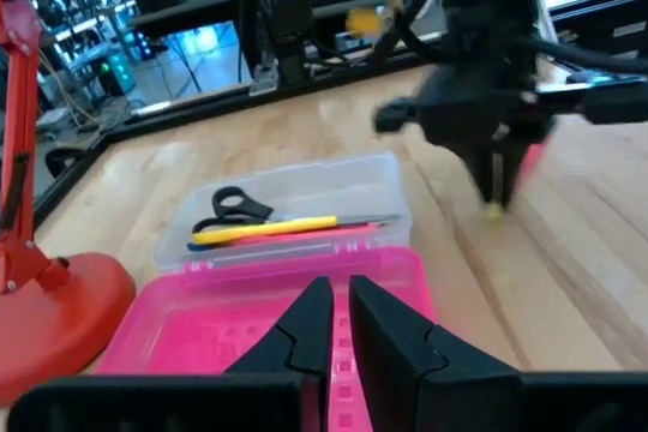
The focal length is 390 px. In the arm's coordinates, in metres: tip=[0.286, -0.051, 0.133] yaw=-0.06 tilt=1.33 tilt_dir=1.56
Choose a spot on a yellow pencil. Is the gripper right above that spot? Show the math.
Yellow pencil: at (270, 228)
Spot straight below the gripper: below the picture
Gap right in the picture ≈ -0.063 m
Gap up in the picture ≈ 0.202 m
Picture right, in the arm's axes = (cos(yaw), sin(yaw)) = (cos(-0.06), sin(-0.06)) = (0.998, -0.060)
Picture up, in the arm's axes = (-sin(yaw), cos(yaw)) = (0.060, 0.998)
Move = gap right * picture right + gap up * picture up = -0.063 * (0.998, -0.060) + 0.202 * (0.060, 0.998) = (-0.051, 0.205) m
Target = tip + move = (0.286, -0.051) + (-0.051, 0.205) = (0.235, 0.154) m
Distance to move = sqrt((-0.051)^2 + 0.205^2) = 0.211 m
Lined up (within 0.02 m)? 0.211 >= 0.02, so no
